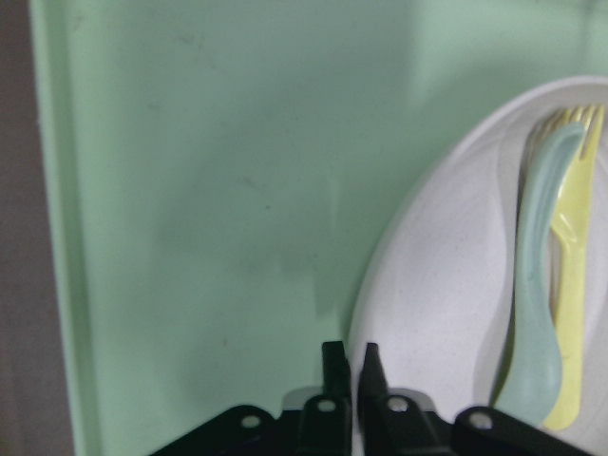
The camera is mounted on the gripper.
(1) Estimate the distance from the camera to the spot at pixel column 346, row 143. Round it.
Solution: 6 in
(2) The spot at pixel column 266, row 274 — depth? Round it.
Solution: 6 in
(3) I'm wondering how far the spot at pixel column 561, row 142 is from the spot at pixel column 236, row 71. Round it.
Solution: 5 in
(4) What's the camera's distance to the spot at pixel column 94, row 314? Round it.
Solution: 5 in
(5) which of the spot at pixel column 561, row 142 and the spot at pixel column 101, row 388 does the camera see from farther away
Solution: the spot at pixel column 561, row 142
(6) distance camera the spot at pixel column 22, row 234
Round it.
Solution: 5 in
